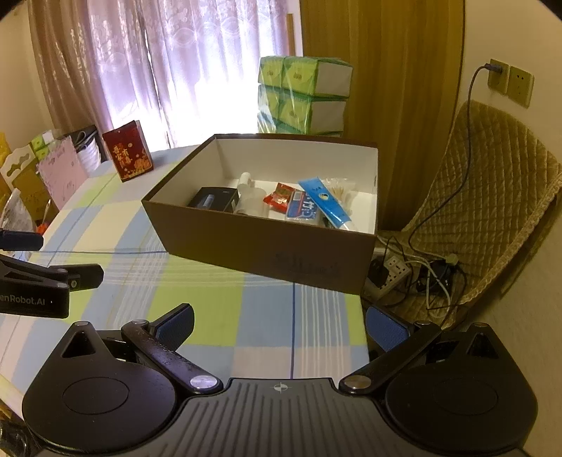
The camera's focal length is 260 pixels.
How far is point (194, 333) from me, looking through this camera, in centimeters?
33.1

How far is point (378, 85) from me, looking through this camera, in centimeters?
61.3

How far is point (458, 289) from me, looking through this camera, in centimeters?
60.1

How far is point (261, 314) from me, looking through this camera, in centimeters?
34.5

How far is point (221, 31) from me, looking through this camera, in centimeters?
106.5

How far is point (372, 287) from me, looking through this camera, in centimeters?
71.9

